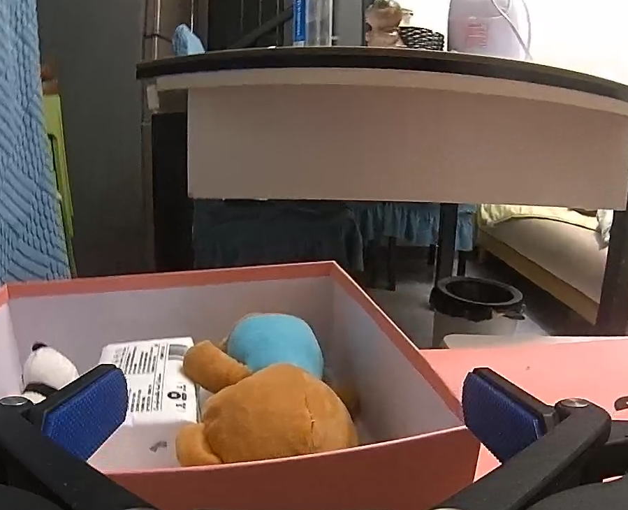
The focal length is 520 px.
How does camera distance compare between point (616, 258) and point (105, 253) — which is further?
point (105, 253)

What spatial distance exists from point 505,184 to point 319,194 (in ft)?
0.877

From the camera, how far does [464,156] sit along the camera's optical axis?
0.693 metres

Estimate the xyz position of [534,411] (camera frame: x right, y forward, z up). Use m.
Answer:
(0.048, 0.103, -0.034)

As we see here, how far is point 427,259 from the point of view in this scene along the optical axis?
213.7 centimetres

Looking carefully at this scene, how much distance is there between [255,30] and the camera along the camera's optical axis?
241.9 cm

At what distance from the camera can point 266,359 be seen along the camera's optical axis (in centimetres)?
40.6

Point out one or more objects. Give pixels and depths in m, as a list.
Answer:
- pink lid (613, 392): 0.427 m
- black-rimmed bin (477, 311): 1.159 m
- small panda toy (47, 371): 0.397 m
- white labelled packet (152, 378): 0.394 m
- salmon-pink box (299, 465): 0.221 m
- dark-topped table (397, 126): 0.676 m

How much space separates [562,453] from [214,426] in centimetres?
28.8

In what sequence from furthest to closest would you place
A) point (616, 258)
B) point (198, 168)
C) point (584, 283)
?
point (584, 283) → point (616, 258) → point (198, 168)

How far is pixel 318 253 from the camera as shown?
4.389ft

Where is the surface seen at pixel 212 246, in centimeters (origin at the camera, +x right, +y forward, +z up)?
(-26.0, 131.9, 2.0)

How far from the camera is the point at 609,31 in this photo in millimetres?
2341

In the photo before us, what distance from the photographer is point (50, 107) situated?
5.295 ft

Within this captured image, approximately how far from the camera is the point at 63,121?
1.816 m

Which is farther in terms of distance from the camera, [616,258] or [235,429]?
[616,258]

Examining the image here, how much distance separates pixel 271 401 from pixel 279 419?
0.018 m

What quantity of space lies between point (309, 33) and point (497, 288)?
0.856m
